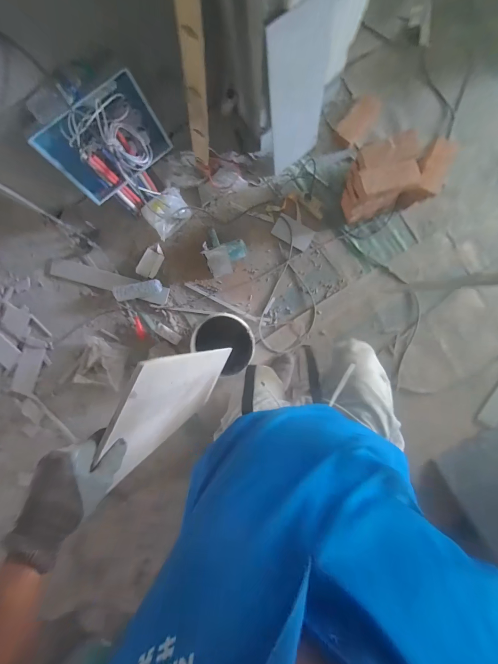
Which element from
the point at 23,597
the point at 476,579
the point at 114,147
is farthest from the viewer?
the point at 114,147

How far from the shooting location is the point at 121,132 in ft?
3.30

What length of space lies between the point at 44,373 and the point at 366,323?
1580 mm

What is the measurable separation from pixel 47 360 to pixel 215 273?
3.026ft

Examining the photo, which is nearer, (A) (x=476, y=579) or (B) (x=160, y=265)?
(A) (x=476, y=579)

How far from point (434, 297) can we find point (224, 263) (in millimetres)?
971

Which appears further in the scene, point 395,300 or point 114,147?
point 395,300

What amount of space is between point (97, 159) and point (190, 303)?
2.143ft

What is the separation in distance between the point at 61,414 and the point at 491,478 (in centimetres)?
196.2

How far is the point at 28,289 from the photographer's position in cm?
135.3

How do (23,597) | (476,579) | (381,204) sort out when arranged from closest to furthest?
(476,579), (23,597), (381,204)

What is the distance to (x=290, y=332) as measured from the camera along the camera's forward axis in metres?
1.33

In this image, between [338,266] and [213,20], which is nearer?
[213,20]

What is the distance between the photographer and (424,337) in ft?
4.34

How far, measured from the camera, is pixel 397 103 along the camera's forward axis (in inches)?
52.84

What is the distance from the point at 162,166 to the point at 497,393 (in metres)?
1.80

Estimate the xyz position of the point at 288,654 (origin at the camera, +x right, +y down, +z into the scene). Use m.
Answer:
(0.021, 0.172, 0.150)

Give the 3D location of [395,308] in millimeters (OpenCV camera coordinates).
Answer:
(681, -109, 1311)

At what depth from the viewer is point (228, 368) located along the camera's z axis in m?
1.12

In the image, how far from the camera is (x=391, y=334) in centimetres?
132.6

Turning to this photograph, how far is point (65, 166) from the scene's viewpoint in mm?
1032

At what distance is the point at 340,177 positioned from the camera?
1.34 m

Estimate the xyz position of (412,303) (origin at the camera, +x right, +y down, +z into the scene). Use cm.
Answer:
(75.3, -13.4, 129.9)
